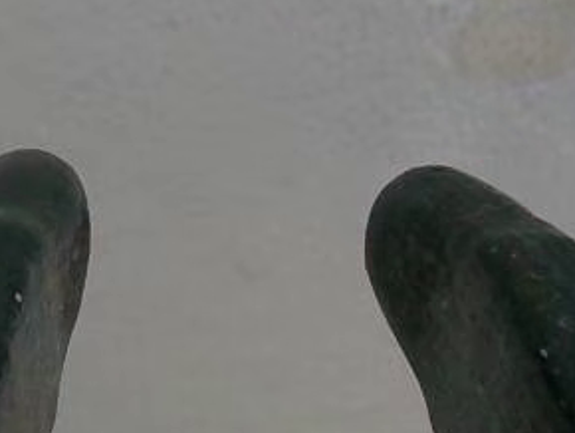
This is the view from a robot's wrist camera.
For pixel x=229, y=392 versus pixel x=399, y=247, the deeper object is pixel x=229, y=392.
The z-distance from the camera to pixel x=466, y=6 is 22.8 centimetres.
Pixel x=449, y=6 is more remote from the camera than pixel x=478, y=249 by 14.6 centimetres.
